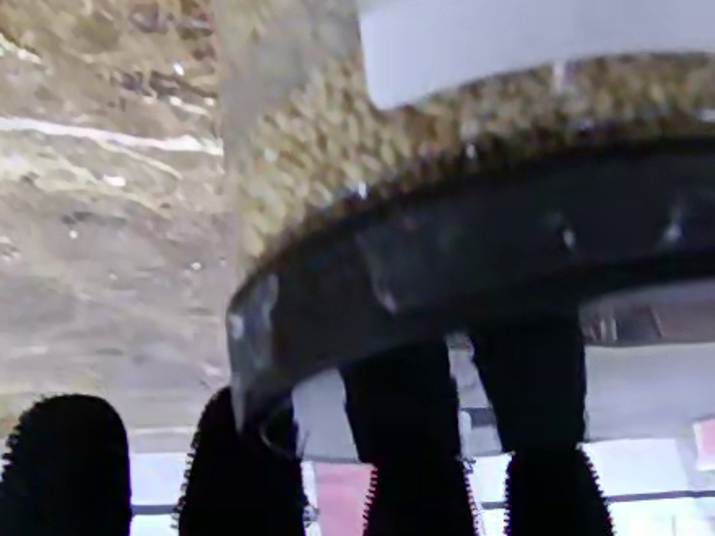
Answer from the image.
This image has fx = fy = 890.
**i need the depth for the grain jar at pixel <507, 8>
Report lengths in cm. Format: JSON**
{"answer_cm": 8.6}

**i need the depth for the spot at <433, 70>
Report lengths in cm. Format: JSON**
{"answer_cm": 8.6}

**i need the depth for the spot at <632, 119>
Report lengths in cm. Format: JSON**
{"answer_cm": 8.1}

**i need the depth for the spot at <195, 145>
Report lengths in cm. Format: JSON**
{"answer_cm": 22.8}

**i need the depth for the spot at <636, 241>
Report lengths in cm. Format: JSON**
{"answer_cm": 7.7}

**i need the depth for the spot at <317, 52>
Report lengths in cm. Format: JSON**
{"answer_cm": 9.4}

